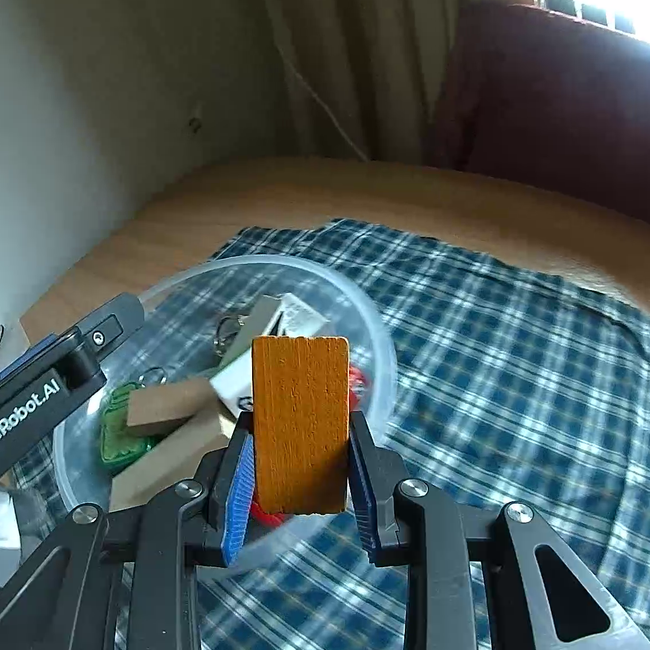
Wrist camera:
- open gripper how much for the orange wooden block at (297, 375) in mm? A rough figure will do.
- ~29 millimeters.
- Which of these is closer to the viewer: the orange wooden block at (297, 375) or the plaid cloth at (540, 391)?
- The orange wooden block.
